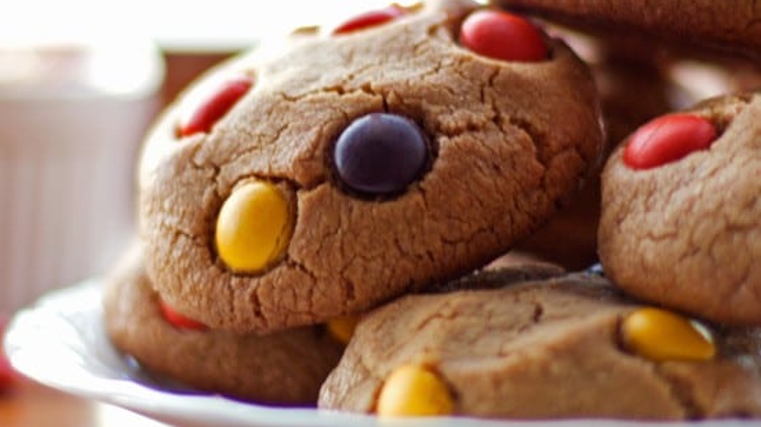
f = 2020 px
**Range to the yellow candy at (665, 336)? Use m.**
0.277

**Let me know the length of the yellow candy at (665, 336). Use m.**
0.013

